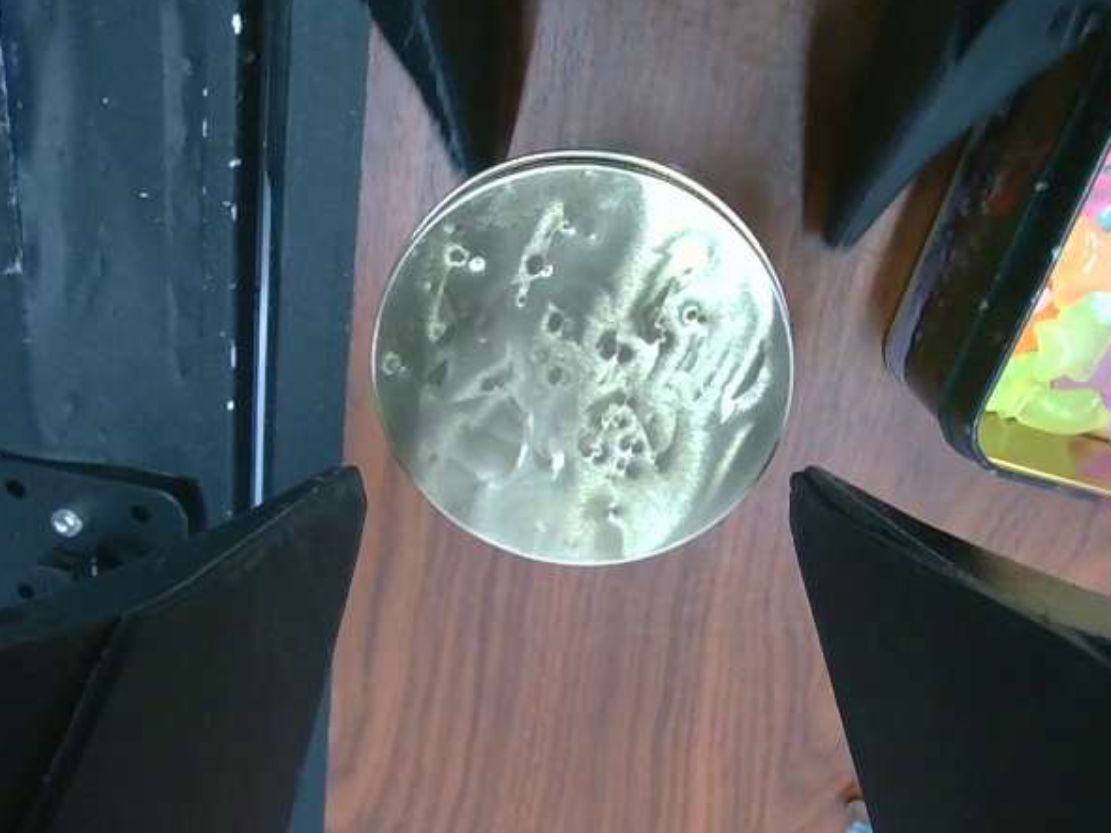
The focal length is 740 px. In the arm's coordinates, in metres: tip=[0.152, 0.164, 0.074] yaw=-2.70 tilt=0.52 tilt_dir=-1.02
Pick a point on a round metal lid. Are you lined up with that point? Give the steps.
Round metal lid: at (583, 348)
Going straight down, the gripper lands at: (571, 482)
Error right in the picture ~ 0.002 m
Error up in the picture ~ 0.028 m
Picture right, in the arm's axes = (cos(yaw), sin(yaw)) = (cos(-2.70), sin(-2.70)) = (-0.904, -0.427)
Picture up, in the arm's axes = (-sin(yaw), cos(yaw)) = (0.427, -0.904)
Move = error right * picture right + error up * picture up = 0.002 * (-0.904, -0.427) + 0.028 * (0.427, -0.904) = (0.010, -0.026) m
Goal = tip + move = (0.152, 0.164) + (0.010, -0.026) = (0.162, 0.138) m
Length of the move = sqrt(0.010**2 + (-0.026)**2) = 0.028 m
Lined up (within 0.02 m)? 0.028 >= 0.02, so no
